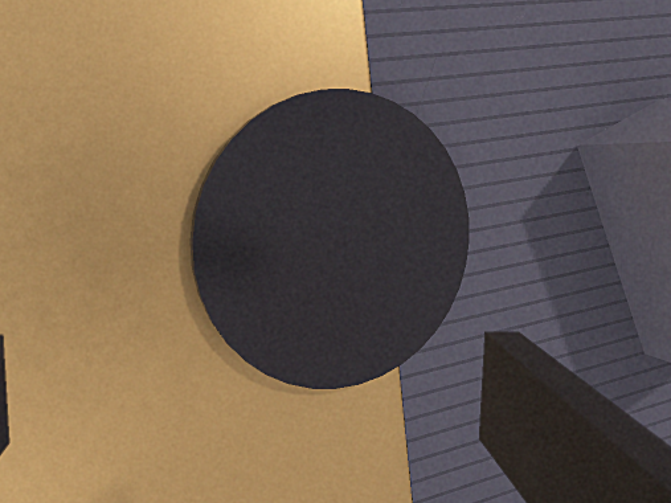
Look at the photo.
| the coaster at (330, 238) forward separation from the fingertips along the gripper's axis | 8.1 centimeters |
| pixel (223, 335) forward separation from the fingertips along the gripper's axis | 6.9 centimeters |
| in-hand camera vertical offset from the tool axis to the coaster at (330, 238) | 1.4 centimeters up |
